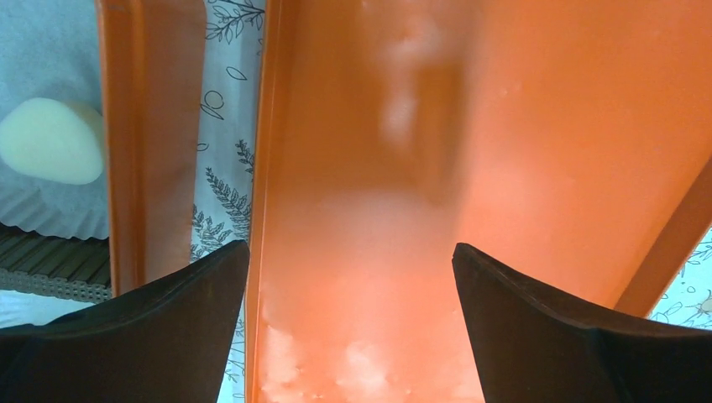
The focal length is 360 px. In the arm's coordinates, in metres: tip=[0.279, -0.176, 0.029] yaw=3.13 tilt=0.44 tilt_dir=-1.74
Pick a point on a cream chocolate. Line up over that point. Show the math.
Cream chocolate: at (52, 141)
Going straight down, the gripper lands at: (349, 223)
Gap right in the picture ≈ -0.106 m
Gap up in the picture ≈ 0.047 m
Picture right, in the arm's axes = (cos(yaw), sin(yaw)) = (cos(3.13), sin(3.13)) = (-1.000, 0.012)
Picture up, in the arm's axes = (-sin(yaw), cos(yaw)) = (-0.012, -1.000)
Move = gap right * picture right + gap up * picture up = -0.106 * (-1.000, 0.012) + 0.047 * (-0.012, -1.000) = (0.105, -0.048) m
Goal = tip + move = (0.279, -0.176) + (0.105, -0.048) = (0.384, -0.224) m
Length of the move = sqrt(0.105^2 + (-0.048)^2) = 0.115 m
Lined up before moving (within 0.02 m)? 0.115 >= 0.02, so no
